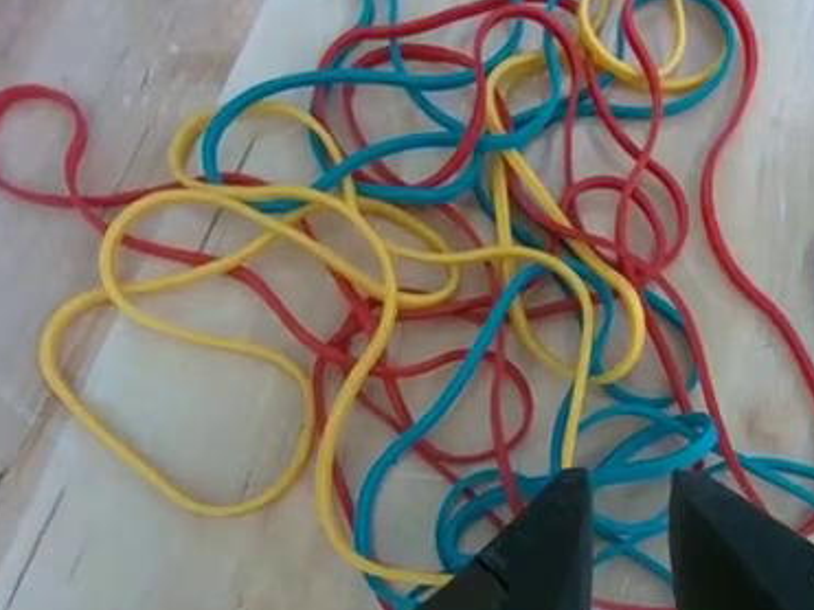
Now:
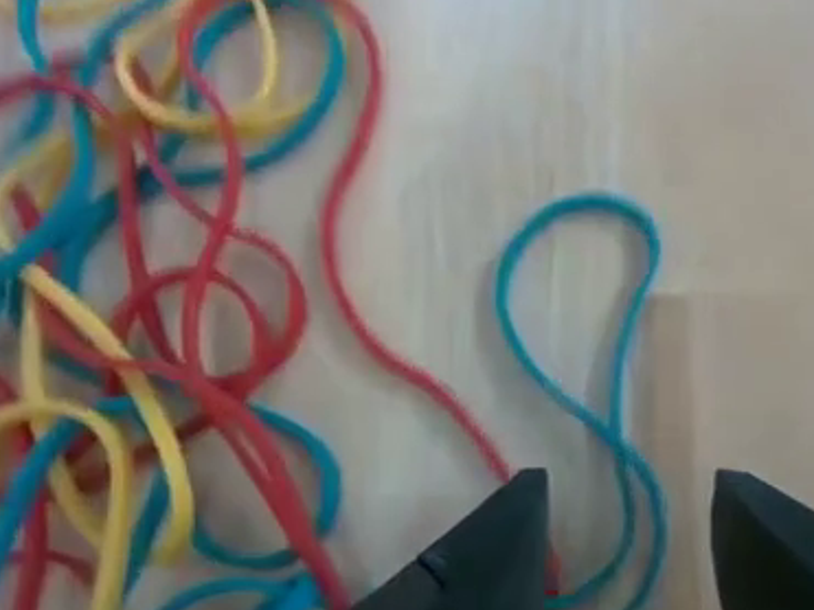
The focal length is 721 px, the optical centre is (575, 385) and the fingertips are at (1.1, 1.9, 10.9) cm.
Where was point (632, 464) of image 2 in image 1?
out of view
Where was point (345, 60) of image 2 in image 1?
[732, 54]
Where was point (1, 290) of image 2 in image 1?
[479, 160]
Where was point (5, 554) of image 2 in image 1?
[484, 351]
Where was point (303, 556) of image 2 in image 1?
[677, 404]
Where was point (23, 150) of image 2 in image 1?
[503, 57]
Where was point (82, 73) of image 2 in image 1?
[547, 7]
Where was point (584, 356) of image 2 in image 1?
out of view
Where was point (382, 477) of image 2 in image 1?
[730, 370]
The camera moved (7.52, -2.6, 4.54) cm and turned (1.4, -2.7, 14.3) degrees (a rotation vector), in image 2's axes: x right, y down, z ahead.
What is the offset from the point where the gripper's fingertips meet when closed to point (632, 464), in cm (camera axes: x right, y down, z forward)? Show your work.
Match in image 1: out of view, so can't triangulate
Depth by eye ≈ 12.0 cm
Right of the camera = (x - centre x) * depth / focal length = (632 - 575) * 12.0 / 721 = 0.9 cm
Down from the camera = (y - centre y) * depth / focal length = (464 - 385) * 12.0 / 721 = 1.3 cm
Offset = (right, down, depth) - fingertips = (0.9, 1.3, 12.0) - (1.1, 1.9, 10.9) = (-0.2, -0.6, 1.1) cm
If I closed now, would that point be between the fingertips? maybe
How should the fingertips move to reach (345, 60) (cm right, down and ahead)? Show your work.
Match in image 1: (732, 54)
Lens distortion: small
With the camera's turn undone = (732, 54) rotated by (-1.4, 2.7, -14.3) degrees = (681, 40)
Disparity in x = 681 - 345 = 336 px
Pixels from centre = 681 - 575 = 106 px
Depth = (focal length * move right - pixels from centre * move ahead) / disparity = (721 * 7.52 - 106 * 4.54) / 336 = (5421.92 - 481.24) / 336 = 4940.68 / 336 = 14.7 cm
Right of the camera = (x - centre x) * depth / focal length = (345 - 575) * 14.7 / 721 = -4.7 cm
Down from the camera = (y - centre y) * depth / focal length = (60 - 385) * 14.7 / 721 = -6.6 cm
Offset = (right, down, depth) - fingertips = (-4.7, -6.6, 14.7) - (1.1, 1.9, 10.9) = (-5.8, -8.5, 3.8) cm
If I closed now, would that point be between the fingertips? no
